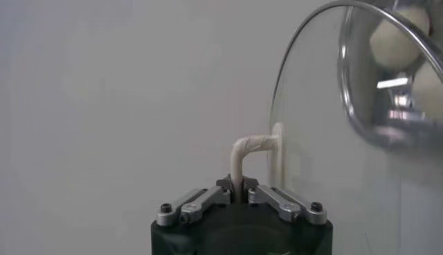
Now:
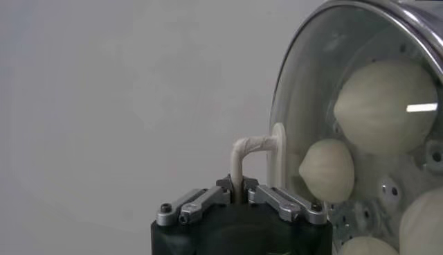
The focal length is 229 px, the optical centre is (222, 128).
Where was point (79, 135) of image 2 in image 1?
[156, 52]
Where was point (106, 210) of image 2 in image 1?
[175, 119]
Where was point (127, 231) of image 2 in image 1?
[191, 139]
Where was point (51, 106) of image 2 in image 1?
[135, 26]
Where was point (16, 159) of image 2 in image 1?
[104, 70]
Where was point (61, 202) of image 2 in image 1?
[137, 109]
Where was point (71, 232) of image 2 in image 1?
[143, 136]
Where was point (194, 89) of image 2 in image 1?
[258, 16]
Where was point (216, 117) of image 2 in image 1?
[277, 42]
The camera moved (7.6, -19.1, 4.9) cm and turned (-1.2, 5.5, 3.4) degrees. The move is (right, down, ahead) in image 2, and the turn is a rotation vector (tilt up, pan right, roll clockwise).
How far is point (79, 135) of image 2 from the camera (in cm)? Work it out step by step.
Same point in image 1: (156, 52)
Lens distortion: small
With the camera's turn undone = (156, 52) rotated by (1.2, -5.5, -3.4) degrees = (126, 49)
Parallax in y = 49 - 135 = -86 px
Pixels from centre = 49 - 128 = -79 px
Depth = (focal length · move down - pixels from centre · move ahead) / parallax = (229 · (-19.1) - (-79) · 4.9) / (-86) = (-4373.9 - (-387.1)) / (-86) = -3986.8 / (-86) = 46.4 cm
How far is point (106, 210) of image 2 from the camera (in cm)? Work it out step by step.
Same point in image 1: (175, 119)
Lens distortion: small
With the camera's turn undone = (175, 119) rotated by (1.2, -5.5, -3.4) degrees = (151, 117)
Parallax in y = 117 - 210 = -93 px
Pixels from centre = 117 - 128 = -11 px
Depth = (focal length · move down - pixels from centre · move ahead) / parallax = (229 · (-19.1) - (-11) · 4.9) / (-93) = (-4373.9 - (-53.9)) / (-93) = -4320 / (-93) = 46.5 cm
